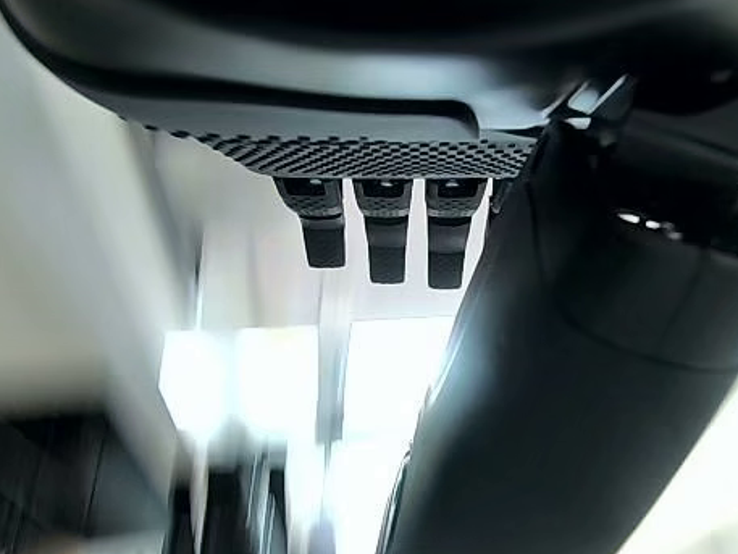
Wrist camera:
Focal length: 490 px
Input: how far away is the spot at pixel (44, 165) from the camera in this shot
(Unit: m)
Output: Roughly 0.248 m from the viewpoint.
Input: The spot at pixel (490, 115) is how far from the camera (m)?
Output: 0.061 m.
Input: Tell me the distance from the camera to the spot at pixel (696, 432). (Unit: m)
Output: That's 0.065 m.
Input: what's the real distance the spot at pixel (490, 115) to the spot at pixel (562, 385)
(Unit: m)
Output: Somewhere around 0.036 m.
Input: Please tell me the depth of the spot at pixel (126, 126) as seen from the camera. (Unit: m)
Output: Maybe 0.303 m.
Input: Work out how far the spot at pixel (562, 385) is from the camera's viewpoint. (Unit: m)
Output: Maybe 0.061 m.
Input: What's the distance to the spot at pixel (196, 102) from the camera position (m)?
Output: About 0.063 m from the camera.
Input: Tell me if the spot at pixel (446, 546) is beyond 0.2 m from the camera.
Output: No
